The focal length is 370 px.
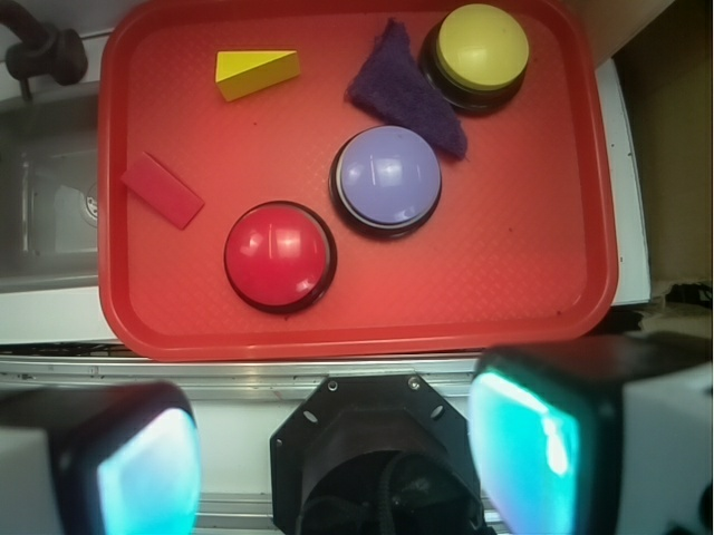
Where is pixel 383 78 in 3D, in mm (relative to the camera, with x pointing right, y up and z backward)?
(34, 152, -283)

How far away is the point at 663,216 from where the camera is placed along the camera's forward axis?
11.44 inches

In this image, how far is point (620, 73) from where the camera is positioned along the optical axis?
0.311 metres

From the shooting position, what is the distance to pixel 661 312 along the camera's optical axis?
29.5cm

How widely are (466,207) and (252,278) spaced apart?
0.177 meters

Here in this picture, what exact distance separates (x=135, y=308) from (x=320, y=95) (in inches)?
8.95

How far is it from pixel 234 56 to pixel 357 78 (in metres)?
0.095

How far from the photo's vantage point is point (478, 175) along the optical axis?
29.7 cm

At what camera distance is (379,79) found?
28.3 centimetres

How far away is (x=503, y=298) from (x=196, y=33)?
339 mm

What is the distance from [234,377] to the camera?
0.927ft

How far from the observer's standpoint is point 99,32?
0.984ft

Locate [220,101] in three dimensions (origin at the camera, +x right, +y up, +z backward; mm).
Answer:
(-98, 141, -297)

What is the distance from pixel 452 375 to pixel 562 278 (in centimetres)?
12.2

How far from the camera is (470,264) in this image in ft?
0.963

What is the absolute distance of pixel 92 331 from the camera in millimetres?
285

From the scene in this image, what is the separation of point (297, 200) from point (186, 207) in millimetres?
88

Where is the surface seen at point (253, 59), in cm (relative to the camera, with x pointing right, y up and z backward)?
(-6.4, 16.1, -27.0)
